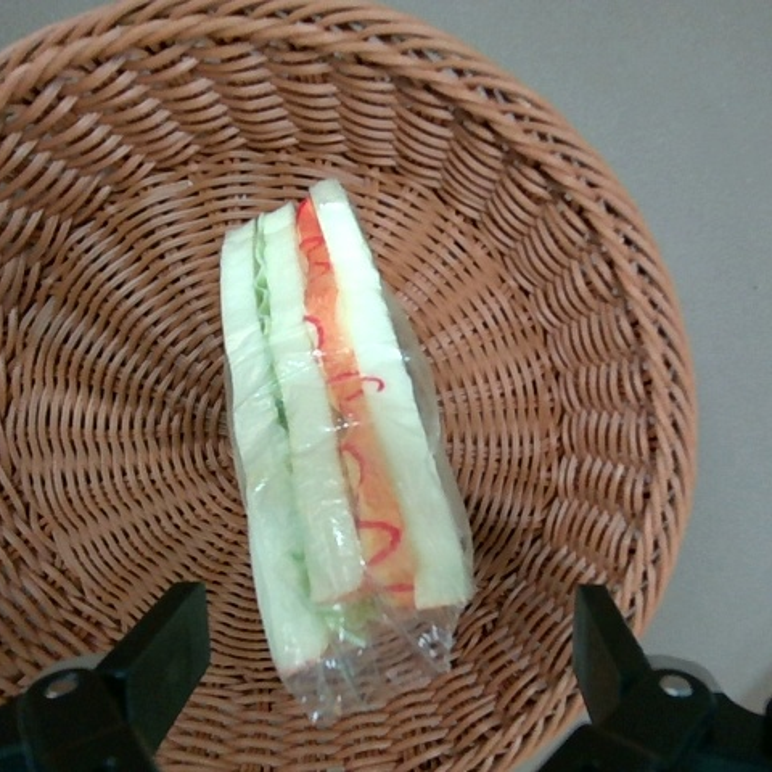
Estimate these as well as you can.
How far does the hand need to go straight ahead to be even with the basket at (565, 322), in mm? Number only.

87

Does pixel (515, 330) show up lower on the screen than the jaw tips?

no

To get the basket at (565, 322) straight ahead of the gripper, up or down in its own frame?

up

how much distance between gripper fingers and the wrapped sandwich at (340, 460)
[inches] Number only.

1.6

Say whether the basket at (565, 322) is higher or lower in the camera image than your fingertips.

higher

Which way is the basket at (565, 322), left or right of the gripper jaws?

right

